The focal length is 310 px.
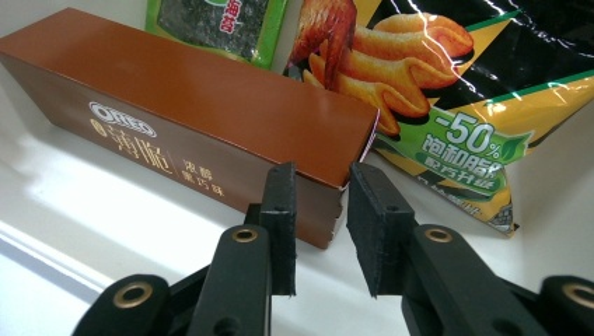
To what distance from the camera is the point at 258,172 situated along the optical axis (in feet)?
0.393

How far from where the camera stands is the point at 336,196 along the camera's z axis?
0.299ft

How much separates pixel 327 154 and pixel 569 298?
2.82 inches

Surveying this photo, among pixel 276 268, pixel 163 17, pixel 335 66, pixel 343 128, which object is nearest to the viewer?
pixel 276 268

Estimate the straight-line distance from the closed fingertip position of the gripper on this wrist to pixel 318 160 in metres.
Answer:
0.015

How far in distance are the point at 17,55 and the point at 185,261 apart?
0.124m

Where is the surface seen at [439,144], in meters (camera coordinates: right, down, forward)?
(0.061, -0.010, 0.131)

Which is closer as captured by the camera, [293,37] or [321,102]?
[321,102]

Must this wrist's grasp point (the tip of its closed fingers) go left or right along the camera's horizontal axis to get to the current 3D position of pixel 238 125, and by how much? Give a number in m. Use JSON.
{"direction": "left", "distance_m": 0.031}

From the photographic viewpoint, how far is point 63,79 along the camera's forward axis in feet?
0.442

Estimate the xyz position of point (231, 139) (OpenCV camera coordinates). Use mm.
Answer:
(-24, -11, 116)

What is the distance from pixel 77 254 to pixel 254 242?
11.7 centimetres

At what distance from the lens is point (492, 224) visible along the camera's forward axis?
0.150 metres

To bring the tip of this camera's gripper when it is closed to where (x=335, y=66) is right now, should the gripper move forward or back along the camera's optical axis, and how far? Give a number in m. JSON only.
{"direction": "forward", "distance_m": 0.034}

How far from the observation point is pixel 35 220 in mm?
145

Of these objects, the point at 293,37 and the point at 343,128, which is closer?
the point at 343,128

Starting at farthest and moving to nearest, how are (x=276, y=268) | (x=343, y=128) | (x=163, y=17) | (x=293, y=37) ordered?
(x=163, y=17), (x=293, y=37), (x=343, y=128), (x=276, y=268)

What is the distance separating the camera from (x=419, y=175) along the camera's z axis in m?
0.156

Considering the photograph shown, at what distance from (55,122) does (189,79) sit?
4.28 inches

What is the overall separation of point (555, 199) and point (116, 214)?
212 millimetres

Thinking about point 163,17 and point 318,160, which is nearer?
point 318,160

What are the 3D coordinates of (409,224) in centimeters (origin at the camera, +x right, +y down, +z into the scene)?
(2.7, 1.3, 7.1)

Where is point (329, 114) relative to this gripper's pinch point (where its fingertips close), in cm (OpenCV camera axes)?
(0.5, -2.9, 1.4)

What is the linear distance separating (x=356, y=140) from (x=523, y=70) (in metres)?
0.066

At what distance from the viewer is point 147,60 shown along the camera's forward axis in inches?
5.58

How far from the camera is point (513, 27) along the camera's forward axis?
10.8cm

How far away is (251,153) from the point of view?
0.371 feet
